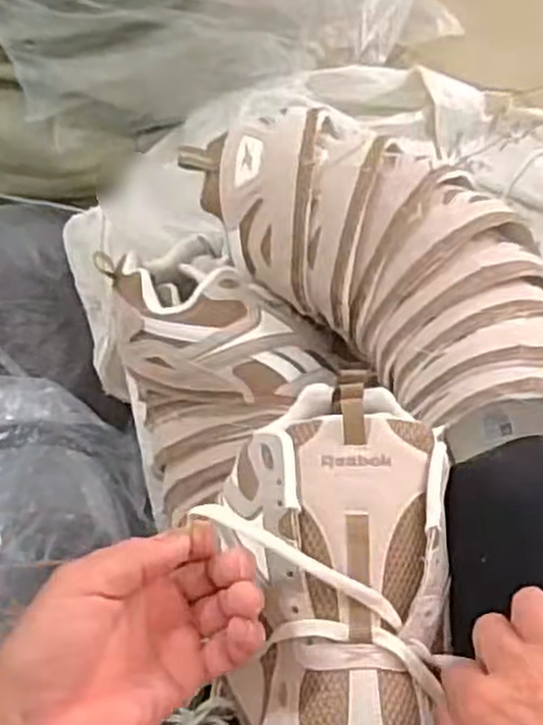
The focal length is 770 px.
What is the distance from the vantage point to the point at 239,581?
1.049 ft

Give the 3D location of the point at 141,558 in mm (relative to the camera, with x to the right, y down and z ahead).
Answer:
(-54, 85, 324)

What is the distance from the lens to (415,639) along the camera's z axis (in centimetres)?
35.3

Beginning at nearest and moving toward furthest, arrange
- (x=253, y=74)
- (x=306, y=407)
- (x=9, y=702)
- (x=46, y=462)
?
(x=9, y=702) < (x=306, y=407) < (x=46, y=462) < (x=253, y=74)

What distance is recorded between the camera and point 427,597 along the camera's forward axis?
1.179ft

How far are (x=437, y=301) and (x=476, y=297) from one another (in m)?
0.03

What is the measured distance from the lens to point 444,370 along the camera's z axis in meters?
0.53

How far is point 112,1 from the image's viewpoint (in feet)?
3.16

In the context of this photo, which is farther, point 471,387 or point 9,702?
point 471,387

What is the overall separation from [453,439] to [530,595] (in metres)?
0.25

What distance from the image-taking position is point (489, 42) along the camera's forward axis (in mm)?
1130

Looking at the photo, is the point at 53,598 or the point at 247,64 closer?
the point at 53,598

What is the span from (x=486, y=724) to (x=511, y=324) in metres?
0.30

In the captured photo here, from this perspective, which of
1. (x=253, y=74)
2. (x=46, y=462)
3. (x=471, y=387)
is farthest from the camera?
(x=253, y=74)

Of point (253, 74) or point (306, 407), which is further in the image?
point (253, 74)

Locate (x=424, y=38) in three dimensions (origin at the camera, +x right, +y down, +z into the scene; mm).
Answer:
(219, -440, 1138)

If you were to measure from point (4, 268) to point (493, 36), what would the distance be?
735mm

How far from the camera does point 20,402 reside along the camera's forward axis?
814 millimetres

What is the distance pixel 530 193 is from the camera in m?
0.93

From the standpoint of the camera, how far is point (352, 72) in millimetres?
962

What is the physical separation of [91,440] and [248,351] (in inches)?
11.27

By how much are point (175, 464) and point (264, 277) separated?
163 mm

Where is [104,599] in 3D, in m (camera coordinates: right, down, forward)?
(-0.067, 0.098, 0.311)
